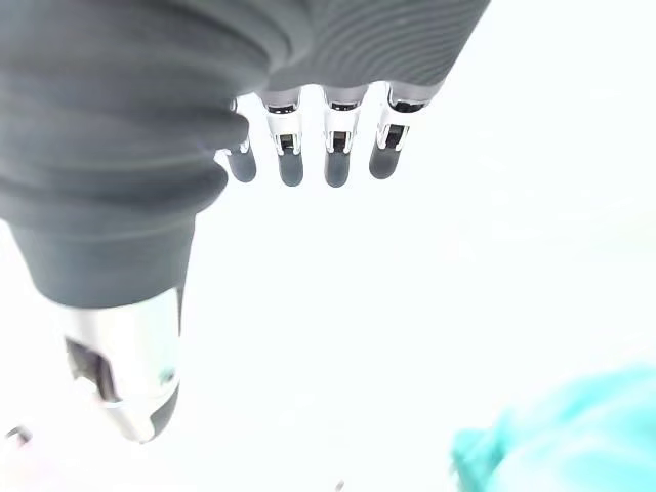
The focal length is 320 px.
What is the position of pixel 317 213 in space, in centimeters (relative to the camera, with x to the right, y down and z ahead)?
(0.9, -8.1, 54.9)

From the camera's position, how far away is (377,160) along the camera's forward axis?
164 millimetres

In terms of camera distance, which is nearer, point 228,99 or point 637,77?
point 228,99

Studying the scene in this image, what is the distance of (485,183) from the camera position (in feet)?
1.34

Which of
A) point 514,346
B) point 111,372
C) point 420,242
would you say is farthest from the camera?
point 420,242

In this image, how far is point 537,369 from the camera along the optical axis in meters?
0.23

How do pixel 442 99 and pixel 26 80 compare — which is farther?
pixel 442 99

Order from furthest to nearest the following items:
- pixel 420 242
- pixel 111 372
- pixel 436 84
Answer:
pixel 420 242
pixel 436 84
pixel 111 372

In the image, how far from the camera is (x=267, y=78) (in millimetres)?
72

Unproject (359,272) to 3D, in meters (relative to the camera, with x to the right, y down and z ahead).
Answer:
(0.081, 0.019, 0.546)

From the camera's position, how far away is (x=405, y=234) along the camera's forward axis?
0.49 metres

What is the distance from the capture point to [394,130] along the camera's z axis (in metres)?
0.14

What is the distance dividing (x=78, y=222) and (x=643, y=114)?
1.474 feet

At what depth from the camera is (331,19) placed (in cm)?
6.8

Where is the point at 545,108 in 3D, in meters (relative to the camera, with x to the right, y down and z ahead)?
(0.248, -0.162, 0.342)

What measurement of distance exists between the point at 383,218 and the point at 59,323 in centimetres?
47.5

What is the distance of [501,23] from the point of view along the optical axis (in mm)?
333

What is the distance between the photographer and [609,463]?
0.294ft

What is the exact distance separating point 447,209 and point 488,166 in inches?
2.83

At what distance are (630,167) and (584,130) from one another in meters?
0.06

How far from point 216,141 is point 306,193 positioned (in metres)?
0.49

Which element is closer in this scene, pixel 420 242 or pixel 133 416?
pixel 133 416

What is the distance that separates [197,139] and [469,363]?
0.867 ft
